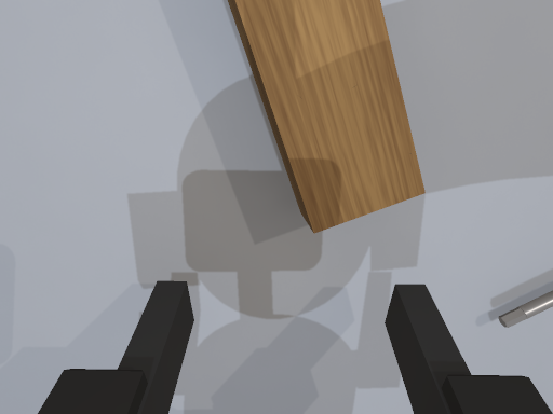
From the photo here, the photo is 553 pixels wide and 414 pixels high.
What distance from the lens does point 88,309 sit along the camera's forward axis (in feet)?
0.467

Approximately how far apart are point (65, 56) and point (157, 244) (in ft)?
0.257

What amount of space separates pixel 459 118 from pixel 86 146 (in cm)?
15.2

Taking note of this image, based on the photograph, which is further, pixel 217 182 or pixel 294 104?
pixel 217 182

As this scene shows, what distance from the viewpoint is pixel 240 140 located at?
0.431ft

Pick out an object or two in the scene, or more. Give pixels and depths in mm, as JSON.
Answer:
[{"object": "block", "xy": [332, 104], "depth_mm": 103}]

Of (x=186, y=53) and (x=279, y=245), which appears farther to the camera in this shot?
(x=279, y=245)

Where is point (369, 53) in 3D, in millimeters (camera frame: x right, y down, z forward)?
(29, -48, 101)

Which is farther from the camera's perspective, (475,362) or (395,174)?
(475,362)

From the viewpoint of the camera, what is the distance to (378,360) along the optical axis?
16.2 cm

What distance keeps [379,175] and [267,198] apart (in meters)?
0.048

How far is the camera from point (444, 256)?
5.99 inches

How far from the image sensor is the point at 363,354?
0.161m

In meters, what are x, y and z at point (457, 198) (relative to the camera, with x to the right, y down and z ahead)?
(0.081, -0.004, 0.146)

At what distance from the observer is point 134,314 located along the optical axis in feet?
0.475

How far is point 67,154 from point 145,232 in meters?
0.042

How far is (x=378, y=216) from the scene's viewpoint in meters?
0.144

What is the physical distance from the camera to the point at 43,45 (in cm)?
11.7
